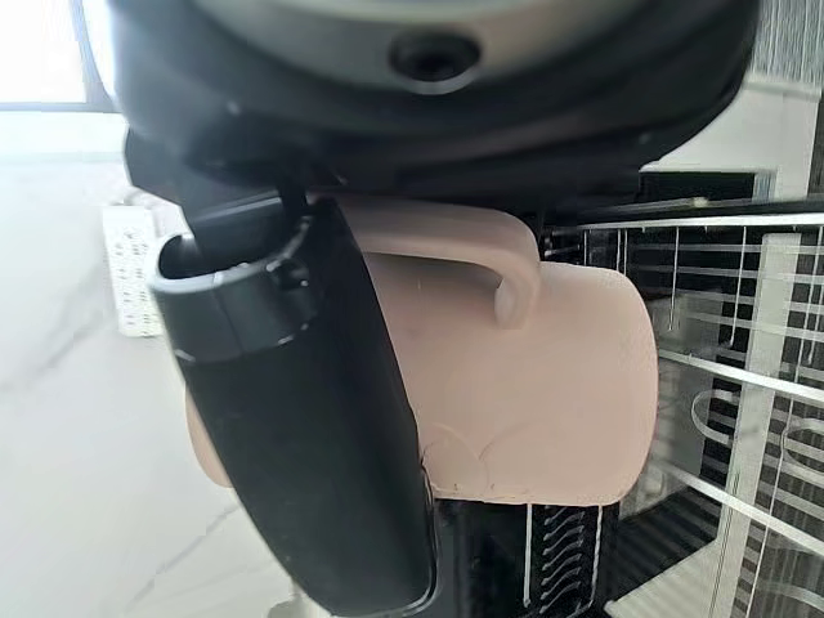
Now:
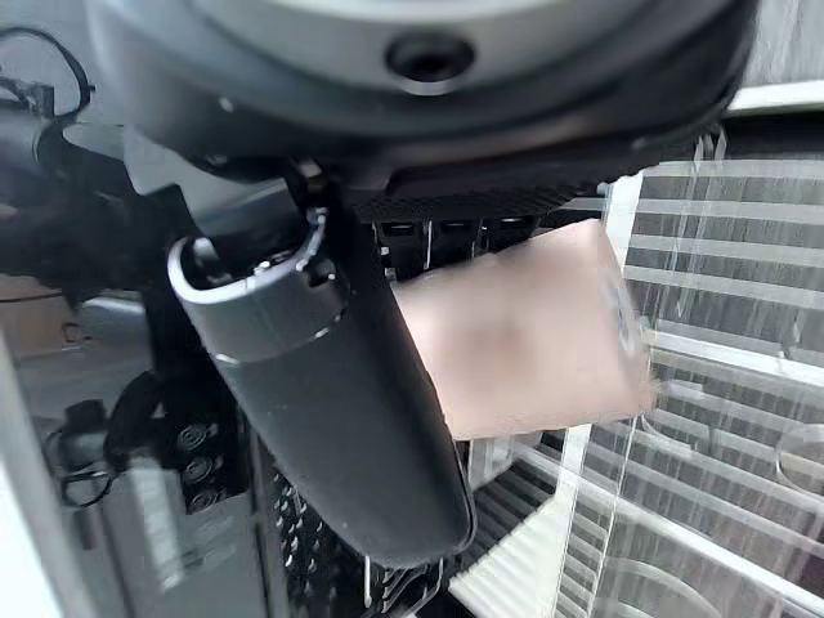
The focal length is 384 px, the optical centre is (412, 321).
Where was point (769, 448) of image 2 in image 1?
out of view
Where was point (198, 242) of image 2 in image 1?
on the gripper
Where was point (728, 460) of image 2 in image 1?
out of view
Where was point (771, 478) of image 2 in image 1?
out of view
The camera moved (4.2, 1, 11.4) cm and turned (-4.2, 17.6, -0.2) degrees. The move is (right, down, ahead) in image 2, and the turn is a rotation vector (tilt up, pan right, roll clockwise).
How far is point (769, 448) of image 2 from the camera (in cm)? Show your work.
Match in image 1: out of view, so can't triangulate
Depth by eye ≈ 47.5 cm
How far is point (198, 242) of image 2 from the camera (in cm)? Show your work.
Match in image 1: it moves with the camera, so can't triangulate
Depth by eye ≈ 5.7 cm
